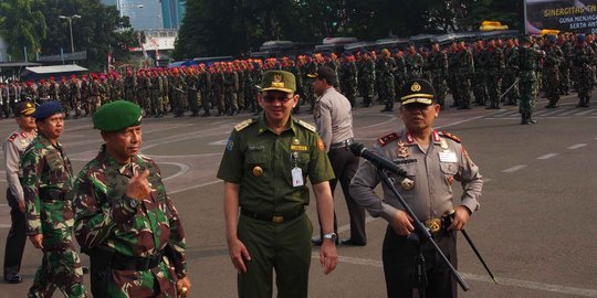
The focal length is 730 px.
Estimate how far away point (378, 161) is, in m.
4.230
